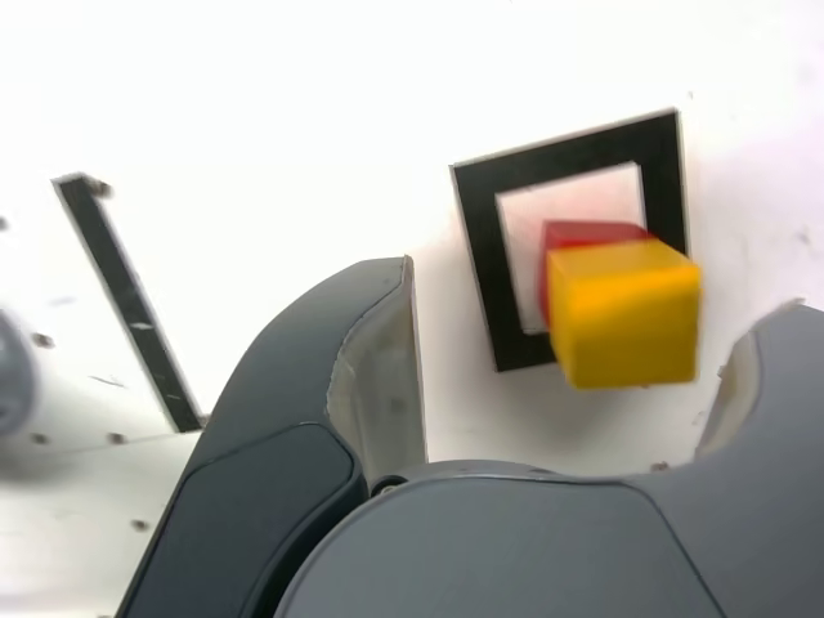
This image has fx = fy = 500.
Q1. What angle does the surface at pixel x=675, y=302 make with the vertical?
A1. ~86°

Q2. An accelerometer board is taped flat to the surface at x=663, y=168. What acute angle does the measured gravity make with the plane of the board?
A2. ~90°

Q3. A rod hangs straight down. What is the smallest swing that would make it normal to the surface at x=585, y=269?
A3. ~89°

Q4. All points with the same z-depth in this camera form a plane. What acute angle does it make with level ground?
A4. ~21°

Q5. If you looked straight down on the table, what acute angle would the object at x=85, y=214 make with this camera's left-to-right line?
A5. ~74°

